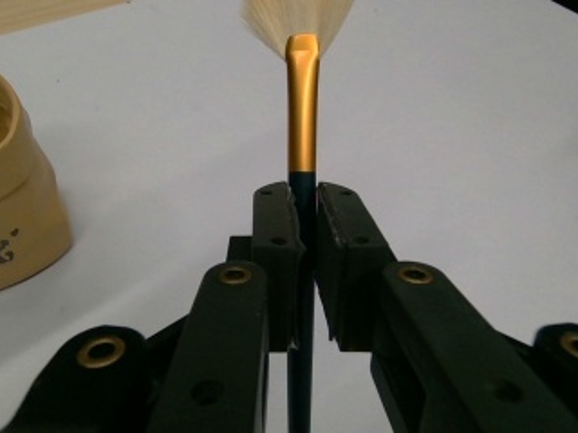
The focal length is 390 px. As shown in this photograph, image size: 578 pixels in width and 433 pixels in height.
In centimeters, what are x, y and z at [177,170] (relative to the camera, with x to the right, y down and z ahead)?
(-6.6, -2.7, 22.8)

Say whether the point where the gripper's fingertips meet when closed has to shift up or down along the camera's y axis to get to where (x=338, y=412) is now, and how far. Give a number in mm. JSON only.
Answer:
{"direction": "down", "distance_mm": 77}

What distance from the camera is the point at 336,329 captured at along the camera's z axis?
0.08 metres

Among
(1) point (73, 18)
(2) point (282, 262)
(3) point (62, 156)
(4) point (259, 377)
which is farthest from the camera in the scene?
(1) point (73, 18)

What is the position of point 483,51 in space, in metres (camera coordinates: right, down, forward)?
(0.177, -0.151, 0.362)

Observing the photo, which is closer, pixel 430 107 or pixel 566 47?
pixel 430 107

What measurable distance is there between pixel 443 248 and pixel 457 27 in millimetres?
263

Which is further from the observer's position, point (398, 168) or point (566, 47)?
point (566, 47)

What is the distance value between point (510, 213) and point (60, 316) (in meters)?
0.26

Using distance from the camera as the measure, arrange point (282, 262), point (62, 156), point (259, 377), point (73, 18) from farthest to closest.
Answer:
1. point (73, 18)
2. point (62, 156)
3. point (282, 262)
4. point (259, 377)

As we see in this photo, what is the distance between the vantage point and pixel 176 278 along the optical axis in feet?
0.62

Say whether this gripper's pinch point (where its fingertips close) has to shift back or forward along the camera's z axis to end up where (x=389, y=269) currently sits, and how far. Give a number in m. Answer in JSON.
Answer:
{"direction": "back", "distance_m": 0.038}

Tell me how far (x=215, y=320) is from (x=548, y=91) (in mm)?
385

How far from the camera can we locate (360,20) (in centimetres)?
36.1

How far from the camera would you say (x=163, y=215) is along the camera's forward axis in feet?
0.69

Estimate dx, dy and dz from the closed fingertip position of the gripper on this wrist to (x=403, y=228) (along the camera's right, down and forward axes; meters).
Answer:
(0.060, 0.000, 0.117)

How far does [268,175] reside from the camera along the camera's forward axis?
9.31 inches

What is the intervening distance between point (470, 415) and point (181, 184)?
7.83 inches

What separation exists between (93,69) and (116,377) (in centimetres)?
27.2

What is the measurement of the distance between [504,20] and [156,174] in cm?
38.7

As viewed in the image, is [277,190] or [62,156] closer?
[277,190]

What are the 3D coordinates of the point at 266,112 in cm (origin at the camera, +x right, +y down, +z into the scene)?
(-1.6, -7.2, 26.9)

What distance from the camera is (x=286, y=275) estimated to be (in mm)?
78

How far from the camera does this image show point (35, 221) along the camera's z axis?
0.525 feet

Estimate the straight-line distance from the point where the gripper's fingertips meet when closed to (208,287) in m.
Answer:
0.05

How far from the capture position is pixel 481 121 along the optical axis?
0.30 meters

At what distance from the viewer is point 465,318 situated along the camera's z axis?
62 millimetres
